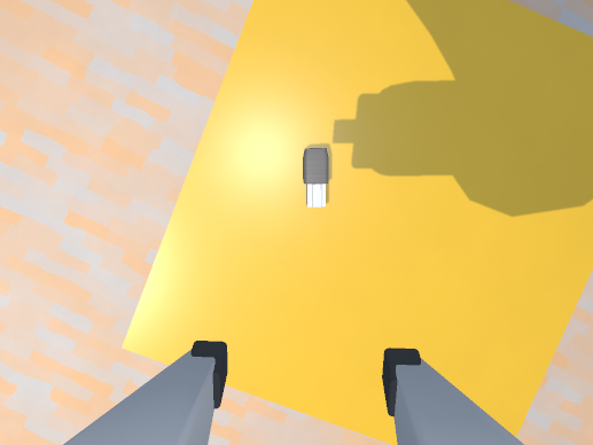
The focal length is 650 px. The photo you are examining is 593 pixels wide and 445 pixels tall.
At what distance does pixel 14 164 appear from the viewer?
0.404 m

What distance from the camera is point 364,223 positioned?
0.428 m

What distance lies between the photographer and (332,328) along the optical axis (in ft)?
1.429

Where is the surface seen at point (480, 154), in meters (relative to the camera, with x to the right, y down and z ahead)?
(0.120, -0.045, 0.429)

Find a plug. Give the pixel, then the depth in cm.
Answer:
(315, 176), 41.0 cm

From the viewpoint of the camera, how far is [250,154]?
16.38 inches

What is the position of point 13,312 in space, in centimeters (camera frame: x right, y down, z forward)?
(-18.5, 5.9, 41.6)

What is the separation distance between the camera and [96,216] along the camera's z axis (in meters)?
0.413

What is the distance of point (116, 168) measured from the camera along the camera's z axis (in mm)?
410

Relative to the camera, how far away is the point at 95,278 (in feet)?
1.372

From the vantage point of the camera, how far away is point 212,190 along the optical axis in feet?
1.368
